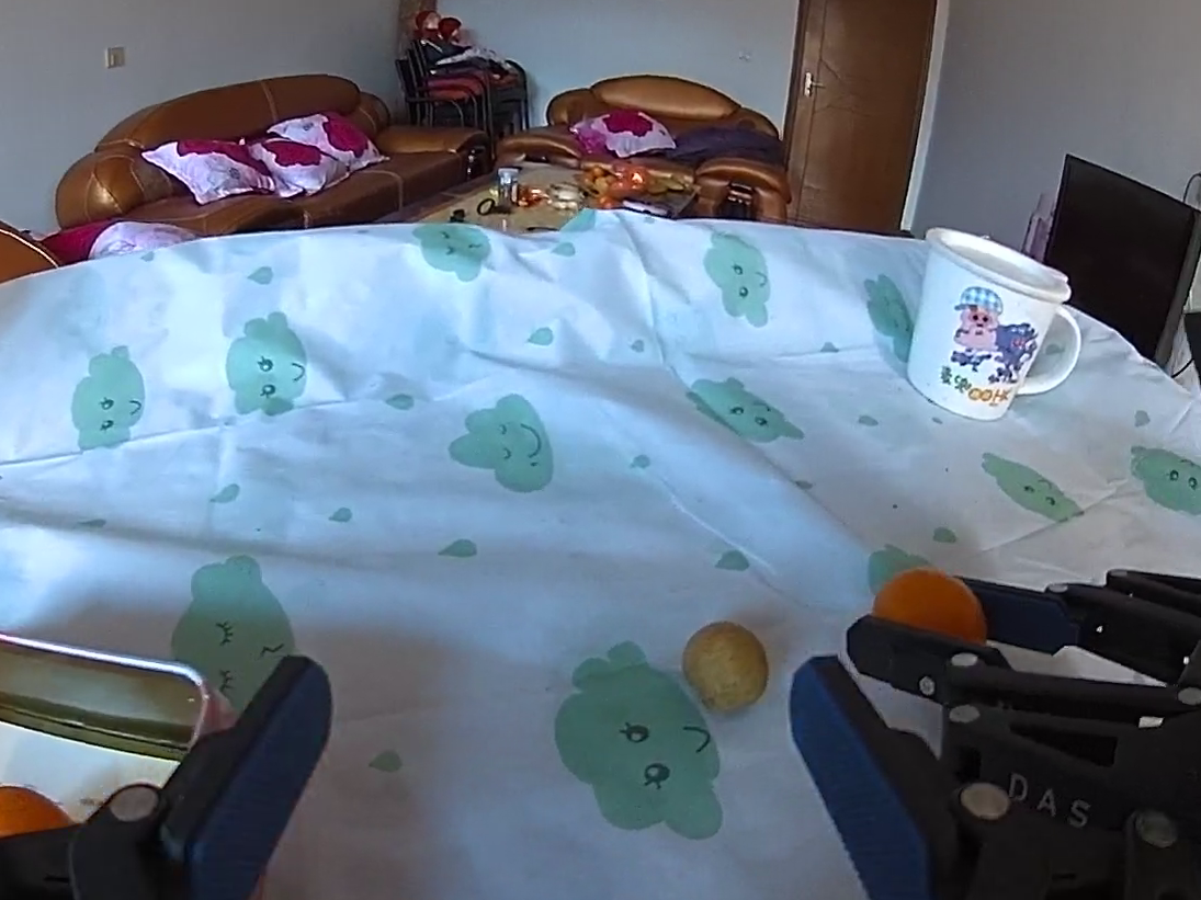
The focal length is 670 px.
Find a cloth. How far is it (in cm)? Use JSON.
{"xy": [476, 470], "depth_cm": 27.9}
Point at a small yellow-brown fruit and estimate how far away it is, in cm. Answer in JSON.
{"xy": [726, 668], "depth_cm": 17.8}
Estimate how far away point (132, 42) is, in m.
1.87
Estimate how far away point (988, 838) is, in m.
0.06
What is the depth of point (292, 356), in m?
0.32
